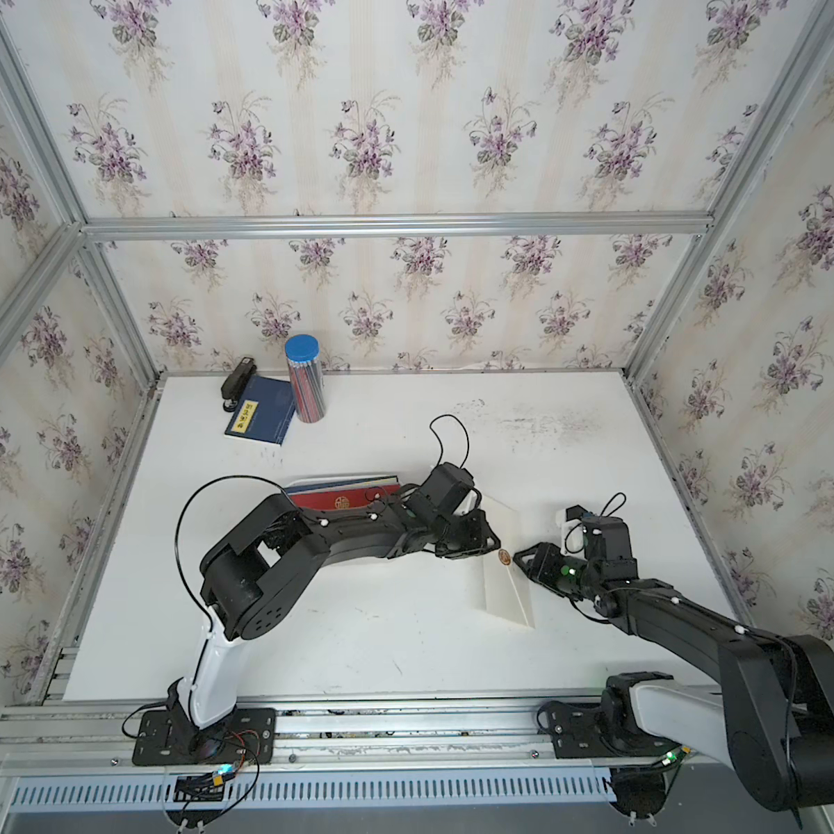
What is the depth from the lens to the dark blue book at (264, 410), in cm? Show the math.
True size ≈ 13.1 cm
Opposite edges: (238, 401), (290, 420)
Size in pixels = sqrt((290 - 238)^2 + (420 - 401)^2) = 55 px
Focal length ≈ 510 px
Depth = focal length * true size / size in pixels = 510 * 13.1 / 55 = 121.5 cm
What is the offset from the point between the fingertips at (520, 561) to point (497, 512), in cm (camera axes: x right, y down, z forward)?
-2.6, -7.6, 6.5
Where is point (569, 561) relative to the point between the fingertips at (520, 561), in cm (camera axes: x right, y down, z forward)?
4.5, -3.1, -11.2
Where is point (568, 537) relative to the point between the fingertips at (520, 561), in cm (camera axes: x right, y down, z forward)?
4.6, -6.6, -10.4
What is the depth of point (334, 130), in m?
0.868
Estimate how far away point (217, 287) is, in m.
1.092
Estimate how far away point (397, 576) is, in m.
0.919
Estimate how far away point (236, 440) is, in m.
1.110
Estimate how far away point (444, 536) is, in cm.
78.4
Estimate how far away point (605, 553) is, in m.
0.715
